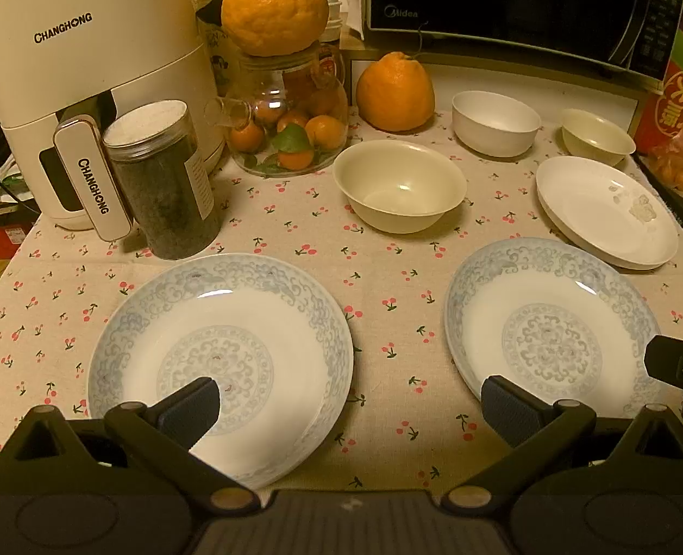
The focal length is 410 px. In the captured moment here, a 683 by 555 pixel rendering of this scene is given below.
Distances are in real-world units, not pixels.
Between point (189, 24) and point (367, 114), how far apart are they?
23.2 cm

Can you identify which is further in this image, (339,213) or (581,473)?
(339,213)

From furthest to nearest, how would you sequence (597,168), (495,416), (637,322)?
(597,168), (637,322), (495,416)

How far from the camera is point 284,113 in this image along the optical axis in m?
0.365

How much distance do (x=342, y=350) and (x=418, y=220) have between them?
125 mm

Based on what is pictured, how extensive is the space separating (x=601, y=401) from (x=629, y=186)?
11.23 inches

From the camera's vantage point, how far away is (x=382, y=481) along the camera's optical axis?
20.0 centimetres

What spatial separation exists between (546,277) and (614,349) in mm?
80

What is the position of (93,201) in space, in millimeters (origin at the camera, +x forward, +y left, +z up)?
(270, 195, 60)

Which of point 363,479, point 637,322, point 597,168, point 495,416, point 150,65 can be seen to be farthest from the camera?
point 597,168

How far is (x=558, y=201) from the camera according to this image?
14.52 inches

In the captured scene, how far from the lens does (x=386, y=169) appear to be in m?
0.362

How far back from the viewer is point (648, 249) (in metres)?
0.318

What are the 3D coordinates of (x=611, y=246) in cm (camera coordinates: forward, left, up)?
(32.3, -25.7, 3.1)

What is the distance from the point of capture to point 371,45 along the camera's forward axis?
47.3 cm

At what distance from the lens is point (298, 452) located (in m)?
0.200

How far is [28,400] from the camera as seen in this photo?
0.228m

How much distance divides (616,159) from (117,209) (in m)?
0.534

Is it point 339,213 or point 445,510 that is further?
point 339,213

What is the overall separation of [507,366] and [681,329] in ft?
0.629

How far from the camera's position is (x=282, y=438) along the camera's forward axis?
0.717ft

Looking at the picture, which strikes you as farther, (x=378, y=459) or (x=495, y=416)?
(x=378, y=459)

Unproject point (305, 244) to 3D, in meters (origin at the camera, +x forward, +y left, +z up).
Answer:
(0.325, 0.029, 0.026)
